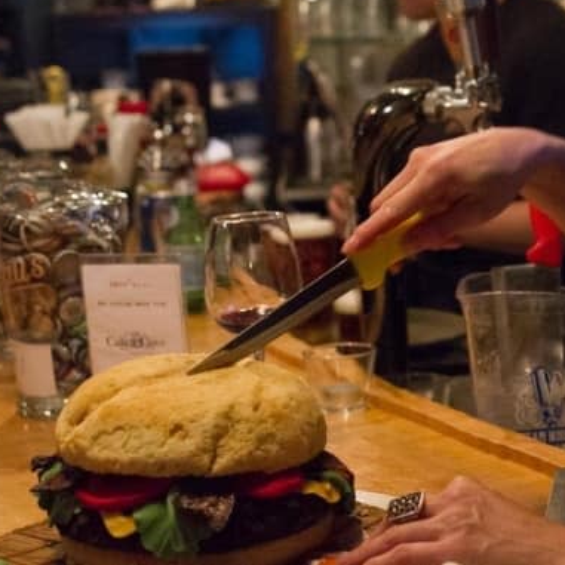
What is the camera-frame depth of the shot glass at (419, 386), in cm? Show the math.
Opposite edges: (386, 378), (447, 392)
Actual size across the line of sight ~ 8.6 cm
Size in pixels = sqrt((447 - 386)**2 + (392 - 378)**2) = 63 px
Focal length ~ 1270 px
Depth = focal length * actual size / size in pixels = 1270 * 8.6 / 63 = 173.4 cm
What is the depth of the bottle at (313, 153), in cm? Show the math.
Opposite edges: (313, 116), (315, 183)
Actual size across the line of sight ~ 25.0 cm
Size in pixels = sqrt((315 - 313)**2 + (183 - 116)**2) = 67 px
Depth = focal length * actual size / size in pixels = 1270 * 25.0 / 67 = 473.9 cm
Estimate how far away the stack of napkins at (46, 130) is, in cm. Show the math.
Opposite edges: (4, 119), (89, 117)
Actual size across the line of sight ~ 19.9 cm
Size in pixels = sqrt((89 - 4)**2 + (119 - 117)**2) = 85 px
Depth = focal length * actual size / size in pixels = 1270 * 19.9 / 85 = 297.3 cm
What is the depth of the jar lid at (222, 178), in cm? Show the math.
Opposite edges: (195, 178), (249, 177)
Actual size across the line of sight ~ 11.3 cm
Size in pixels = sqrt((249 - 195)**2 + (178 - 177)**2) = 54 px
Depth = focal length * actual size / size in pixels = 1270 * 11.3 / 54 = 265.8 cm
